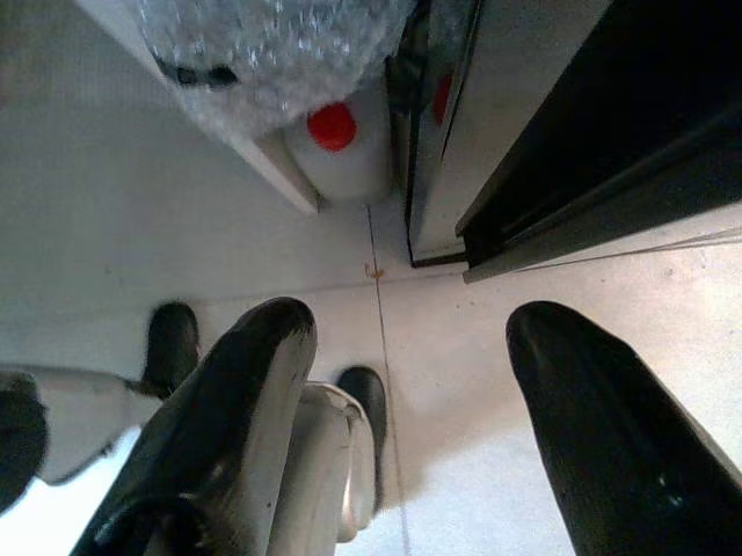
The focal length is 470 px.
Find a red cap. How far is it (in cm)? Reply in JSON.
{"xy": [342, 145], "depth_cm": 42.2}
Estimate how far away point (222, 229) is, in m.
0.642
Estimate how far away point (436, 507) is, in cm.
60.7
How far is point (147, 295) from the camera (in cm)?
64.1
